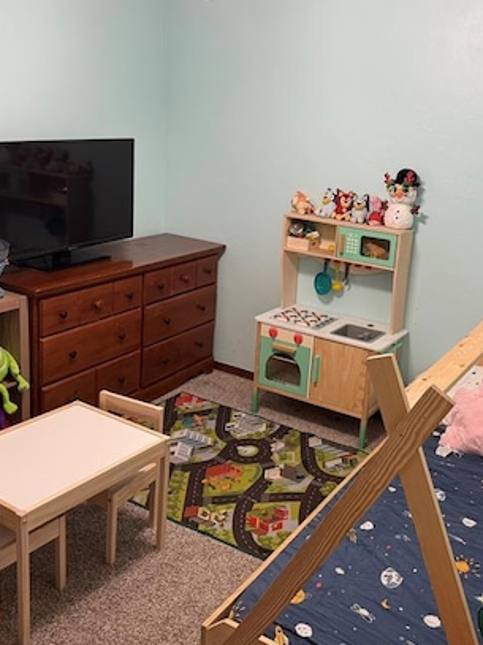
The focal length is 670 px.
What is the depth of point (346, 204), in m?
3.607
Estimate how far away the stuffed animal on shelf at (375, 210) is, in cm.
352.3
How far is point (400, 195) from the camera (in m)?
3.438
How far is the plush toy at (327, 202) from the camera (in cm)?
364.6
